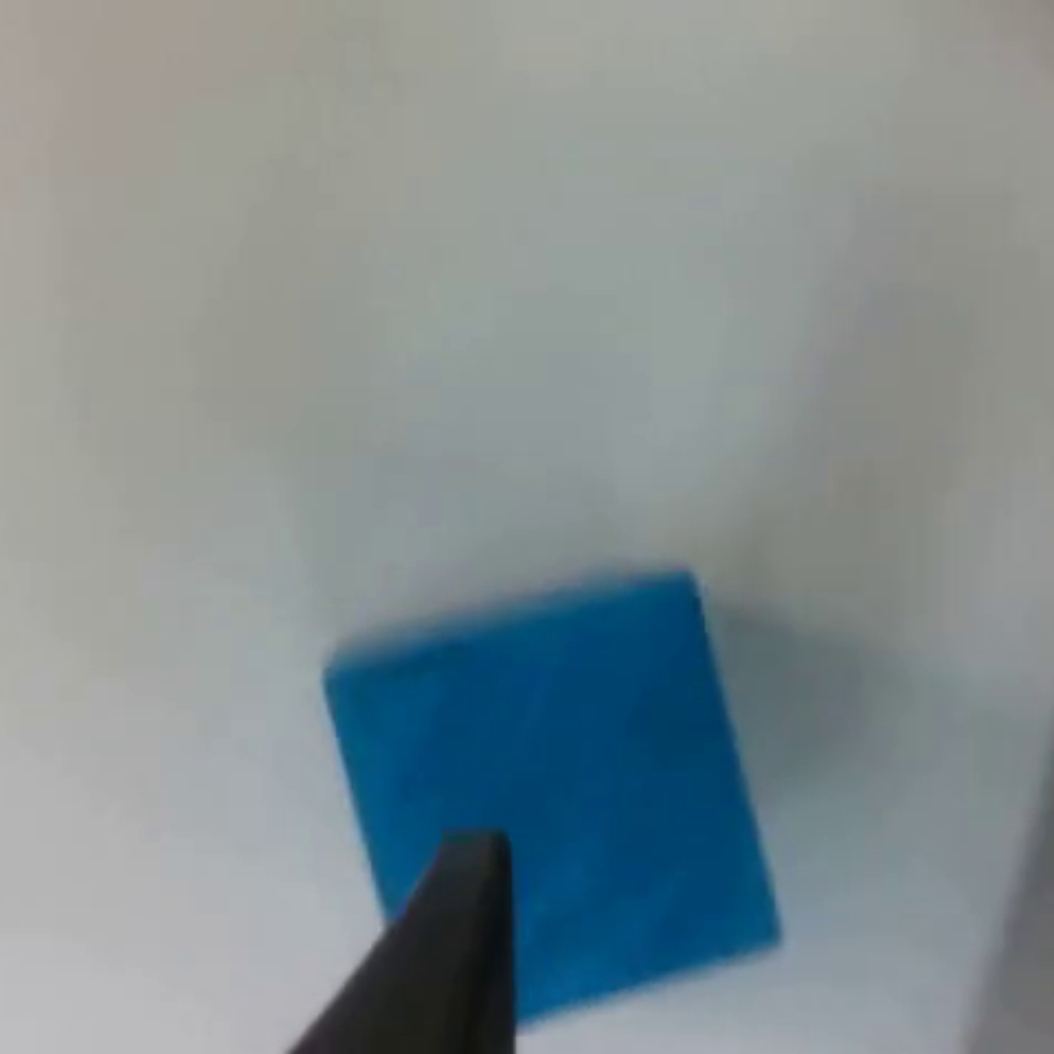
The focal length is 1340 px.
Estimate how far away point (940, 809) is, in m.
0.225
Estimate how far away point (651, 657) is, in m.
0.174
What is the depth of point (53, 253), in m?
0.209
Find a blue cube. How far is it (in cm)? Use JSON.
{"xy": [552, 798], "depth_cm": 17.2}
